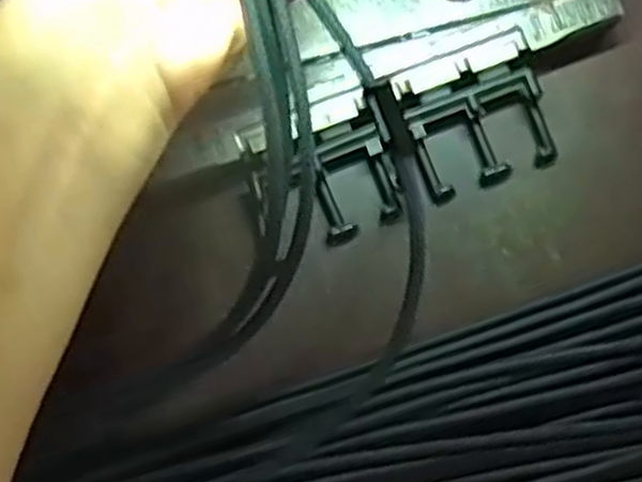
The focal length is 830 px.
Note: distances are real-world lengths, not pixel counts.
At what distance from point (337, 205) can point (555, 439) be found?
0.11 meters

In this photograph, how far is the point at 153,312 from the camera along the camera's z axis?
0.959ft

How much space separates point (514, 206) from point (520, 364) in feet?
0.19

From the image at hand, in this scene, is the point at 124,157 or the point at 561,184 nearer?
the point at 124,157

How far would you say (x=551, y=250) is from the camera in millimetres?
306

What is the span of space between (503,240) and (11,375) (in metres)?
0.18

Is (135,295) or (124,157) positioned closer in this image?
(124,157)

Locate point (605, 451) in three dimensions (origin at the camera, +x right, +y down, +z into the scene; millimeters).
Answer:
(100, 74, 301)

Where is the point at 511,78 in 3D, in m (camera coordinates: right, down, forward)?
(0.068, -0.058, 0.297)

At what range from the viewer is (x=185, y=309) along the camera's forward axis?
29.5 cm

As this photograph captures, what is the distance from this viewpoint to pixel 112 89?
193mm

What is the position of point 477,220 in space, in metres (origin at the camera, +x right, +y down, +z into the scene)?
(0.057, -0.008, 0.304)

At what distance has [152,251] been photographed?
0.954ft

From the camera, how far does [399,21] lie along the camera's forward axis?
1.015ft

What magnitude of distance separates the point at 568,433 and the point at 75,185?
194 mm

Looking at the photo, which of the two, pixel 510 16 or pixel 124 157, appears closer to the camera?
pixel 124 157

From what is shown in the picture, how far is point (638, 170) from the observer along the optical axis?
1.011 feet

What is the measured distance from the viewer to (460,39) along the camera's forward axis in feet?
0.96

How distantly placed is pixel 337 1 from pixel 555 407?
166mm

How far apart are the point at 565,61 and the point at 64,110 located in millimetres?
199

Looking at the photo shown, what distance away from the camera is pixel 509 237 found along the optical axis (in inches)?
12.00
